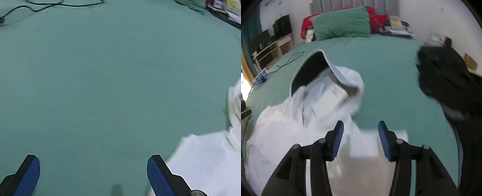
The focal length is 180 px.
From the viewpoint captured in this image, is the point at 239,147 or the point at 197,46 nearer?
the point at 239,147

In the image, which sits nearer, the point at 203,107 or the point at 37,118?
the point at 37,118

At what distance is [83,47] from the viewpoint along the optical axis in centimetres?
29.5

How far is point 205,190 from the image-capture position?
0.160 meters

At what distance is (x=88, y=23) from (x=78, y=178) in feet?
1.051

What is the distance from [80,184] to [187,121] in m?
0.159

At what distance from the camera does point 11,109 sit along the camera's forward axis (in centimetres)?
17.8

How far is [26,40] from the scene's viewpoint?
27.6cm

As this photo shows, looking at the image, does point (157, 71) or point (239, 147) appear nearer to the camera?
point (239, 147)

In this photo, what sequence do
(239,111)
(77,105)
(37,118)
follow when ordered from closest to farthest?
(37,118) → (77,105) → (239,111)

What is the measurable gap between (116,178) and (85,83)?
12.7 centimetres

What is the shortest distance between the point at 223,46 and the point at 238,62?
80 mm

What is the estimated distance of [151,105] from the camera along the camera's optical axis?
0.779ft

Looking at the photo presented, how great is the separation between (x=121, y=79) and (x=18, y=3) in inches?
15.14

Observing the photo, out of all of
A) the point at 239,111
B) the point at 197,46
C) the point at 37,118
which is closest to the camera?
the point at 37,118

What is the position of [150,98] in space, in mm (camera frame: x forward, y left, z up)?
(246, -41, 0)

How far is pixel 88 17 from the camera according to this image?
0.397m

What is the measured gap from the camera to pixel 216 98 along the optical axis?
0.294 metres

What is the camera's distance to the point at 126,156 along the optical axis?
0.582ft

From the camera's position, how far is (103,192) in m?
0.145

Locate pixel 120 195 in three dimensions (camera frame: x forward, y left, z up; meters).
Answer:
(0.147, -0.002, -0.086)

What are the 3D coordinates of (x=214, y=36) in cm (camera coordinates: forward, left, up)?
(57.0, -34.0, 21.9)

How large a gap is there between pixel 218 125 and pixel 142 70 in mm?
146
